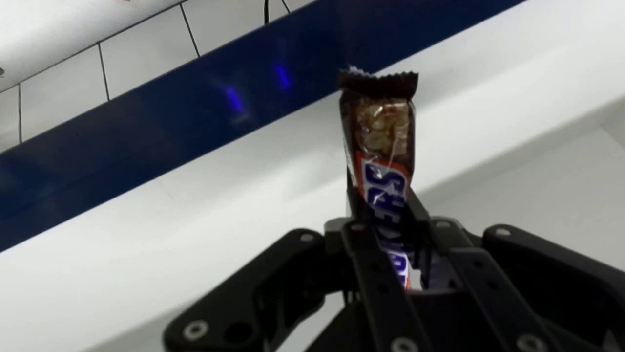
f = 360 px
Query: What's the depth to the candy bar @ (384, 127)?
Options: 6.4 centimeters | 30.3 centimeters | 14.0 centimeters | 3.0 centimeters
Result: 14.0 centimeters
Query: Tell me the distance between the surface at (486, 210) and the candy bar @ (384, 127).
Options: 39.9 centimeters | 146.3 centimeters | 76.4 centimeters
Result: 39.9 centimeters
Query: What's the depth to the surface at (415, 257)?
Options: 14.2 centimeters | 9.0 centimeters
Result: 14.2 centimeters
